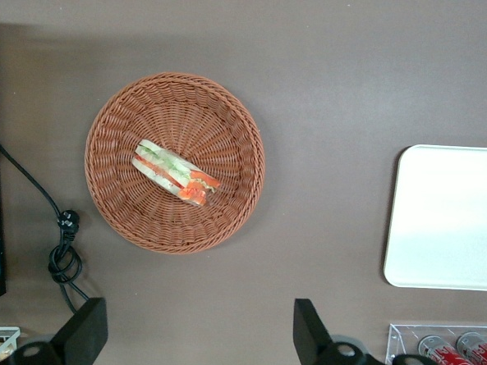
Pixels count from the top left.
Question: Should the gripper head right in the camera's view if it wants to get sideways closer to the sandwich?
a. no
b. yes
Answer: a

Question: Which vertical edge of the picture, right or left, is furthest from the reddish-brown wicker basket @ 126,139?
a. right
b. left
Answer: a

